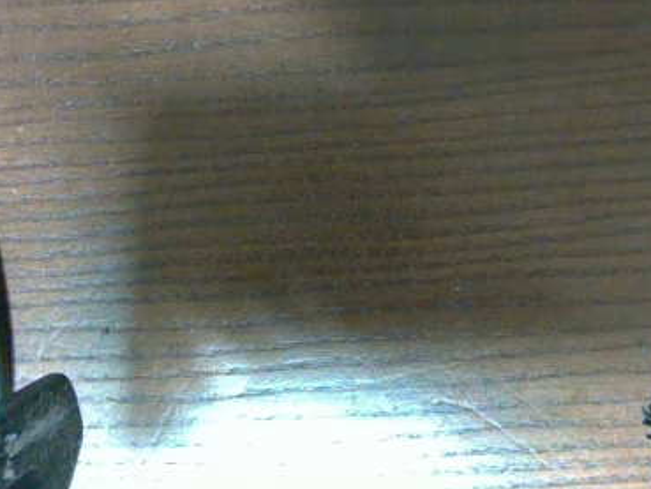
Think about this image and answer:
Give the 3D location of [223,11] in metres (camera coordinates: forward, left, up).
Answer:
(0.115, 0.021, 0.047)

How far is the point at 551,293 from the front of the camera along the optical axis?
4.62 inches

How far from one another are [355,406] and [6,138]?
0.091 metres

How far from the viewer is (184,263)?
12.1 centimetres

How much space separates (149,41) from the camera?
0.116 m

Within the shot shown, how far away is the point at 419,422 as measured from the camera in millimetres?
121

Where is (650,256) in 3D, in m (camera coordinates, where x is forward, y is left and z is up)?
(0.116, -0.068, -0.003)

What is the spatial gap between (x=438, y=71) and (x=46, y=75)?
0.262ft

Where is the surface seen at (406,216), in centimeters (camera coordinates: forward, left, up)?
(11.7, -1.7, 0.6)

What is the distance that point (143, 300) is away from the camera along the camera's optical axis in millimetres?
122

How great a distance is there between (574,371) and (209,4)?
107 mm

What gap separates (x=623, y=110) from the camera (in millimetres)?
113

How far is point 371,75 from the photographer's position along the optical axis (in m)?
0.115

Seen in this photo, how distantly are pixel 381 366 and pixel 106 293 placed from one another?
59 mm

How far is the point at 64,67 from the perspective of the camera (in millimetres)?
118

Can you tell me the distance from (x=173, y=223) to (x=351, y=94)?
1.78 inches

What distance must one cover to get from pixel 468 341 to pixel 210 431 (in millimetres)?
58

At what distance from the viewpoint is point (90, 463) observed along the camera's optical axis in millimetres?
126
